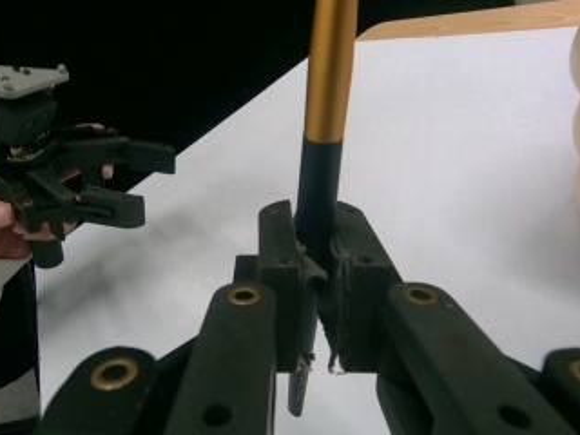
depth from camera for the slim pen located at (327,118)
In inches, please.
approximately 3.2 in

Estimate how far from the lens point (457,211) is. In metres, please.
approximately 0.240 m

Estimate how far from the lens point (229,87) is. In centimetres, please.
approximately 112.3 cm

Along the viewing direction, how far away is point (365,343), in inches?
approximately 3.1 in

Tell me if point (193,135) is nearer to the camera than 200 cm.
yes

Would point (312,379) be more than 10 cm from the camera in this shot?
yes

